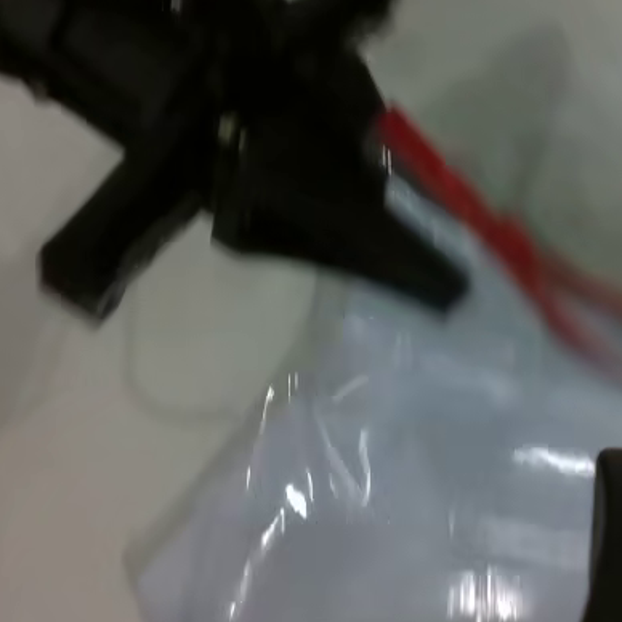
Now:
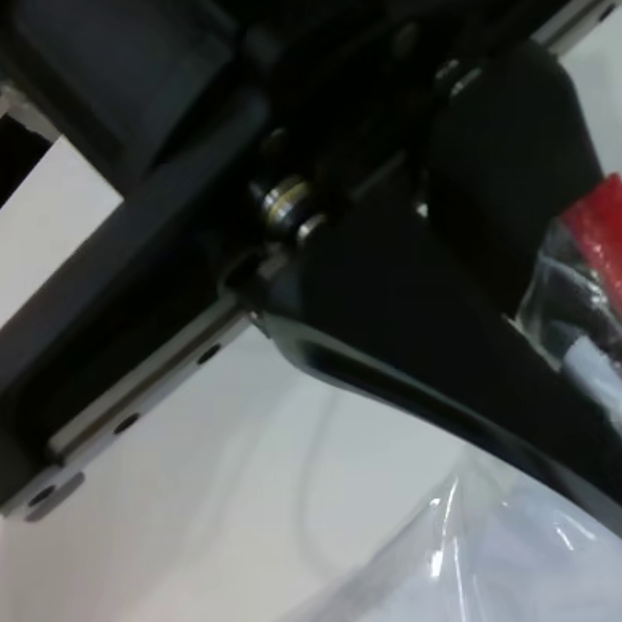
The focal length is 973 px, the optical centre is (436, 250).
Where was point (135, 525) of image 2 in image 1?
out of view
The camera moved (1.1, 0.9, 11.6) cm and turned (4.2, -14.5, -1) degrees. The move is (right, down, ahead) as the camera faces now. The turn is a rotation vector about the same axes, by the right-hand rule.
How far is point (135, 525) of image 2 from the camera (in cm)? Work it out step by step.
Same point in image 1: out of view, so can't triangulate
Estimated depth ≈ 36.0 cm
